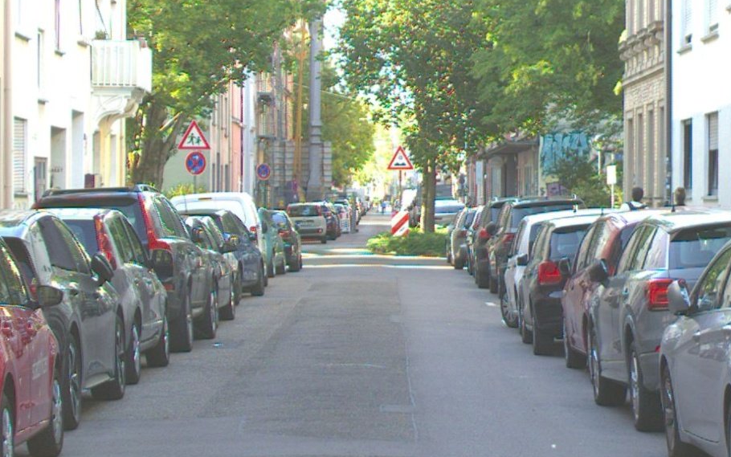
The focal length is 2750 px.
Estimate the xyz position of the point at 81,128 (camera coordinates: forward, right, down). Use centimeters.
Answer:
(5563, -572, -200)

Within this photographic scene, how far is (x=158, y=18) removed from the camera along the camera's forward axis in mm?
73643

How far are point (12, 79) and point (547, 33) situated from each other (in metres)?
25.7

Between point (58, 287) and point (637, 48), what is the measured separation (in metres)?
53.6

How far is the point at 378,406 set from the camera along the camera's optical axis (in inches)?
815

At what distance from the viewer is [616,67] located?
67.5m

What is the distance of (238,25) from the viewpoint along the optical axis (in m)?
71.4

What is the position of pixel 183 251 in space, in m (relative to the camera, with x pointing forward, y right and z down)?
(26.05, -1.72, 0.22)

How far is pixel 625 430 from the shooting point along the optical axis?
749 inches

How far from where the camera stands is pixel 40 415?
14.6 m

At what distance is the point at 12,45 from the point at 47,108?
4.41 metres

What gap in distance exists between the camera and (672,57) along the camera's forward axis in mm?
57359

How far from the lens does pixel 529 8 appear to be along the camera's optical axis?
3036 inches

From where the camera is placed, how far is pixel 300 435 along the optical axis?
1832 cm

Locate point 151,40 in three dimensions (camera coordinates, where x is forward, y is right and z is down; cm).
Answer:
(6003, -466, -407)
